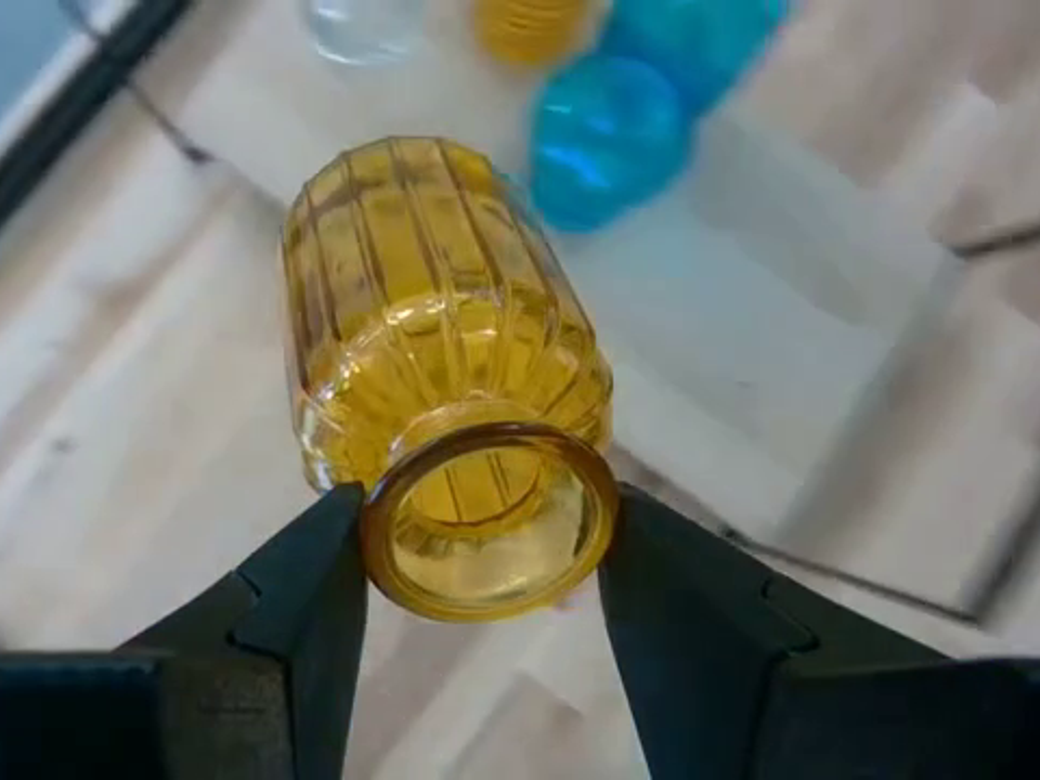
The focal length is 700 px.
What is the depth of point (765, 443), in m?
0.378
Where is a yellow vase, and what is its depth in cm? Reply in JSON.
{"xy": [449, 371], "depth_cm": 10.5}
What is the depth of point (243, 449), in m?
0.415
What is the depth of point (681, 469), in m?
0.376
